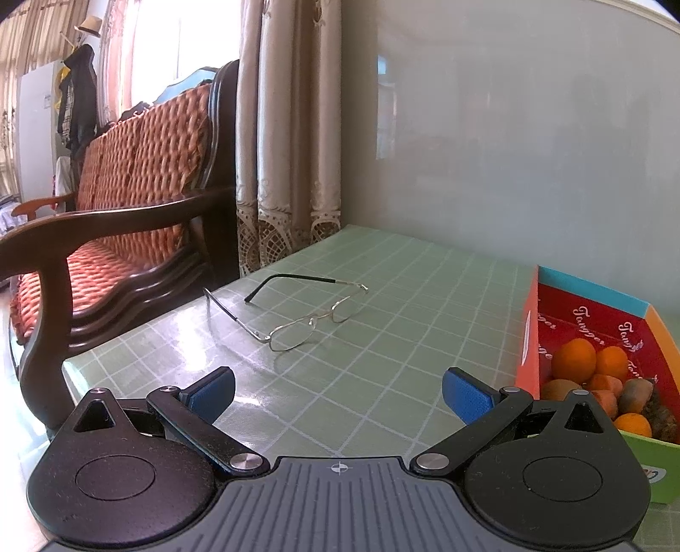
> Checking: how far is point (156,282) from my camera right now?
Approximately 60.8cm.
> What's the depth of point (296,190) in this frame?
It's 60.9cm away.
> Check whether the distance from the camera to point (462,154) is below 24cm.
no
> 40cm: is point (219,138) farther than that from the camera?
yes
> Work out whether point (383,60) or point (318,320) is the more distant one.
Probably point (383,60).
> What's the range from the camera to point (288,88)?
Looks like 49.2cm.
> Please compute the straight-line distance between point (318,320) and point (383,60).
52.5cm
